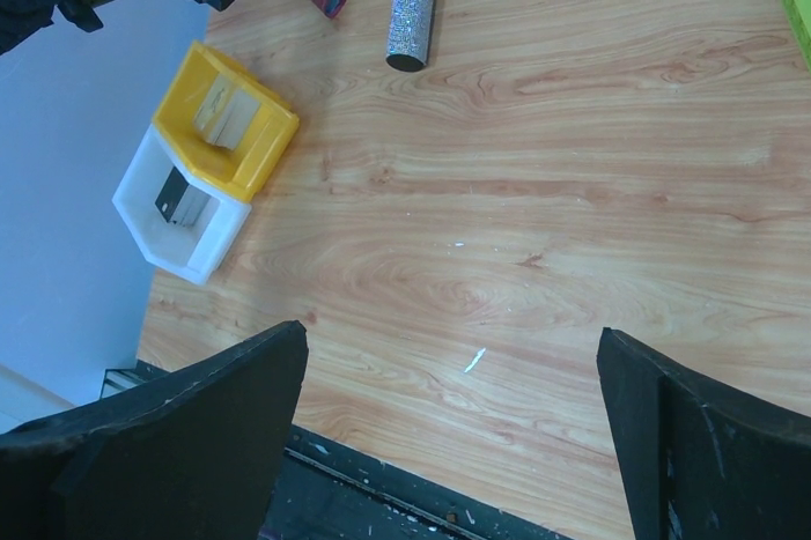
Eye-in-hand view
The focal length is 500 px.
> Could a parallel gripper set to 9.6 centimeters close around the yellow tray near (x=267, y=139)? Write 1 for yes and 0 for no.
0
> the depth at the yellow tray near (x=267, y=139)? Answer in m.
0.562 meters
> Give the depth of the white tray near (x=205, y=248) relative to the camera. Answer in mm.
593 millimeters
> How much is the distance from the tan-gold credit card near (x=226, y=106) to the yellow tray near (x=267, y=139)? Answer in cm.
10.8 centimeters
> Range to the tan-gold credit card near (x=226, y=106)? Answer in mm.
616 millimeters
